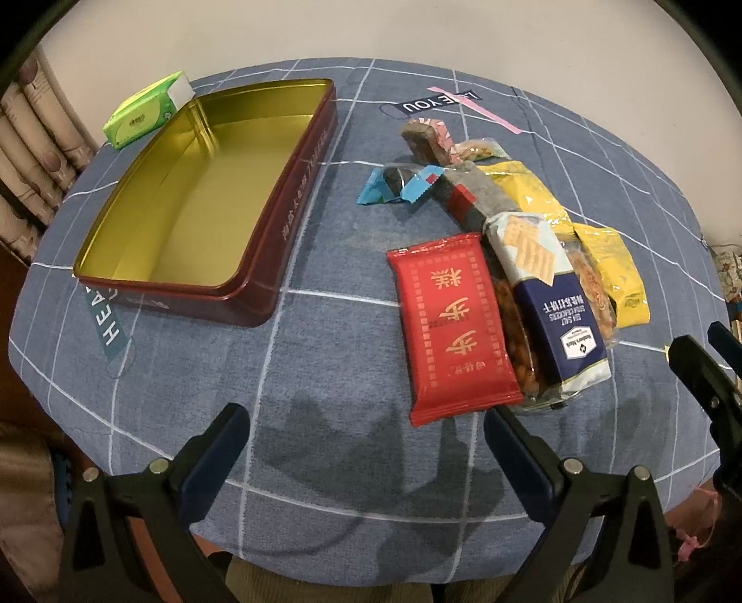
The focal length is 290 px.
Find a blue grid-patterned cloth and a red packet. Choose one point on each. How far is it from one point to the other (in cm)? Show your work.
Blue grid-patterned cloth: pixel (336, 493), depth ~ 13.4 cm
Red packet: pixel (459, 363), depth ~ 14.2 cm
Difference across the image ~ 9.6 cm
Depth difference = 14.2 - 13.4 = 0.8 cm
Distance = sqrt(difference across the image**2 + depth difference**2) = sqrt(9.6**2 + 0.8**2) = 9.6 cm
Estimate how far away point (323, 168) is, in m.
0.21
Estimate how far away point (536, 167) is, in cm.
22.5
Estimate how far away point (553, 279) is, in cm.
14.0
